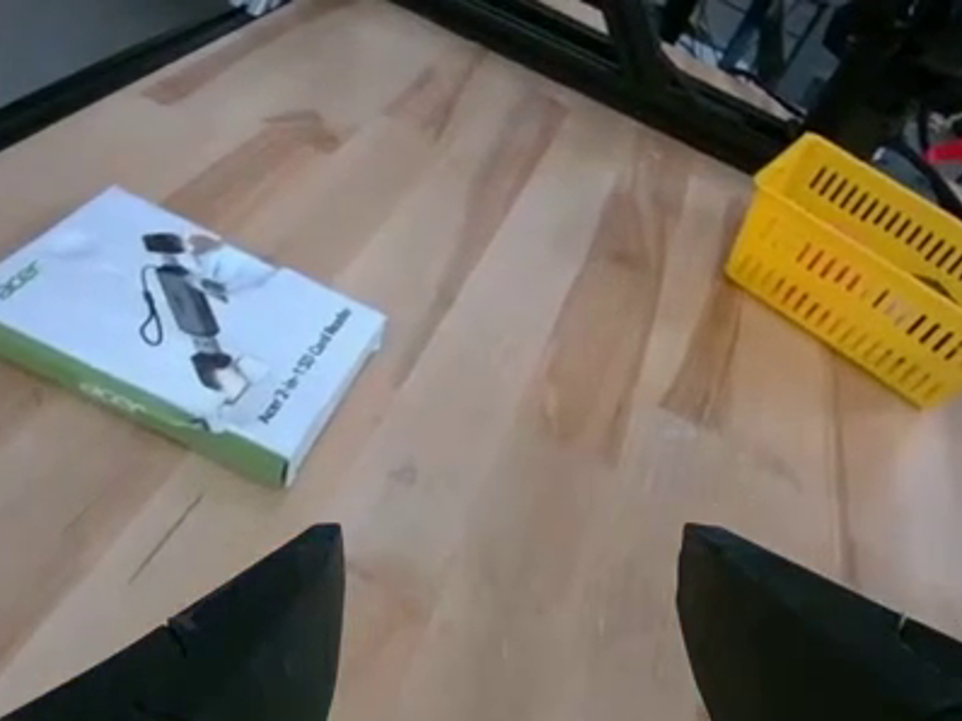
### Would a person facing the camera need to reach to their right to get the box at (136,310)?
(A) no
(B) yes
B

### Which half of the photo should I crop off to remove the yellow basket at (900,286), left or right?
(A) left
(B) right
B

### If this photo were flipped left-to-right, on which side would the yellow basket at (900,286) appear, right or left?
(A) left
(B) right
A

